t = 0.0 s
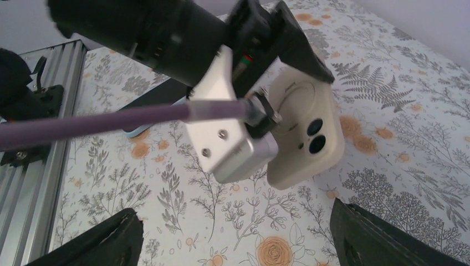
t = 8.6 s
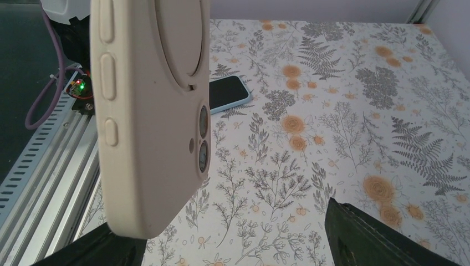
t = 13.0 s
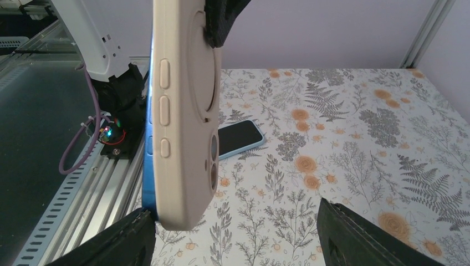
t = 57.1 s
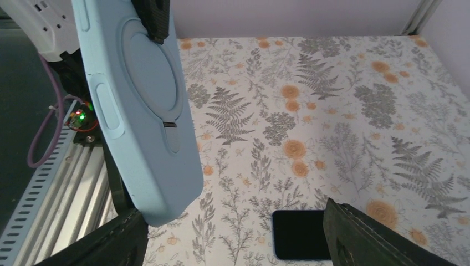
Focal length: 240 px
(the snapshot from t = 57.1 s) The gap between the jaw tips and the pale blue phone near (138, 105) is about 66 mm.
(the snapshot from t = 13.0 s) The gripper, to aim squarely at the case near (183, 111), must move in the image up.
